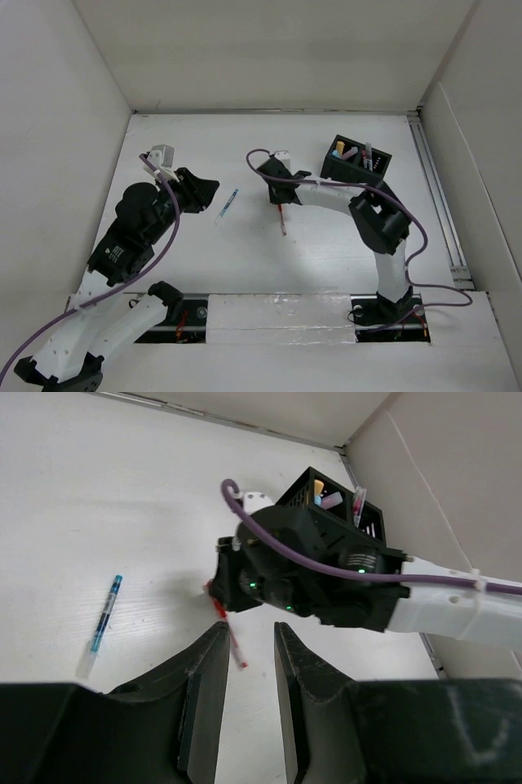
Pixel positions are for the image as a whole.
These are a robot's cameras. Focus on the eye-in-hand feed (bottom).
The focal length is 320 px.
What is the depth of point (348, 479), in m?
0.885
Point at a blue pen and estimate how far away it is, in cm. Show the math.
Pixel: (102, 625)
Edge pixels: (80, 678), (119, 575)
Size in the image = √((119 − 80)² + (678 − 575)²) = 110 px
Actual size ≈ 14.2 cm
Distance = focal length × actual size ÷ size in the image = 320 × 14.2 ÷ 110 = 41.3 cm
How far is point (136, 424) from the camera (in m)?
0.571
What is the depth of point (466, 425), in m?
0.714
